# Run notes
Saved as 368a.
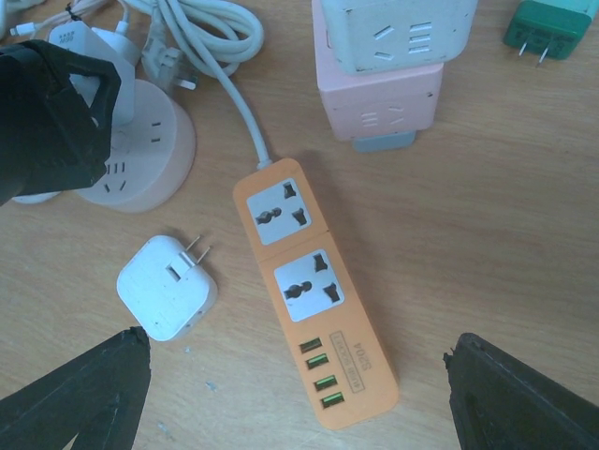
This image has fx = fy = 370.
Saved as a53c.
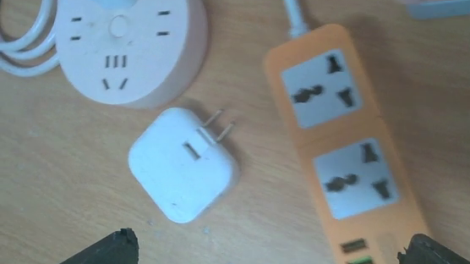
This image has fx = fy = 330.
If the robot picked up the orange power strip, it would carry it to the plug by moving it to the left in the frame.
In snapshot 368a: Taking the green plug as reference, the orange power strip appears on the left side in the photo.
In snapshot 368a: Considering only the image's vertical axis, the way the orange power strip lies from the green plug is down.
